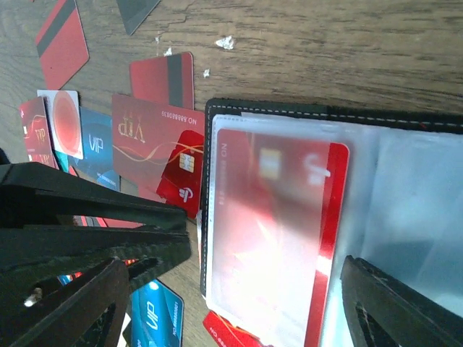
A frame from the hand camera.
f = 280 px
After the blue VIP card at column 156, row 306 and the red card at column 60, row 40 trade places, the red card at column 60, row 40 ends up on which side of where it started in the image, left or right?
right
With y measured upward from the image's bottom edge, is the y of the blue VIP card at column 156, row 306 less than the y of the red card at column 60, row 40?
yes
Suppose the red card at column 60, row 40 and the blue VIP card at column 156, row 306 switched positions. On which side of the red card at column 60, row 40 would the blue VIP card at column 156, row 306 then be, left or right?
left
